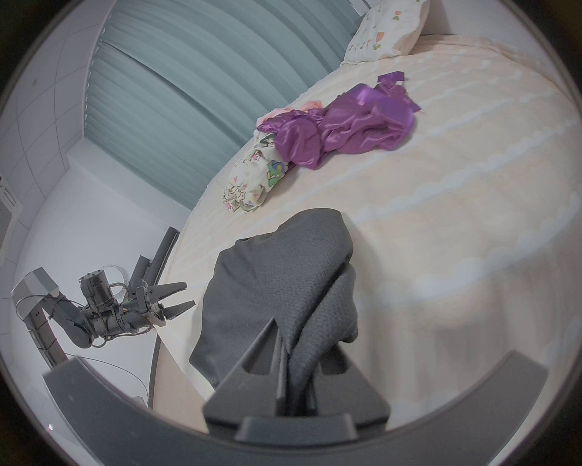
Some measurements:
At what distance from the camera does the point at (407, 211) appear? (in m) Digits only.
0.117
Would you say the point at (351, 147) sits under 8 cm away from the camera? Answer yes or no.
no
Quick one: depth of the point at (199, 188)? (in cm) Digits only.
211.9
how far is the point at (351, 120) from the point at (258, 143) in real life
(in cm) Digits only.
17.5
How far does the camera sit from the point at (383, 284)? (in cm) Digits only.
10.6
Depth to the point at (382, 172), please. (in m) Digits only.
0.153
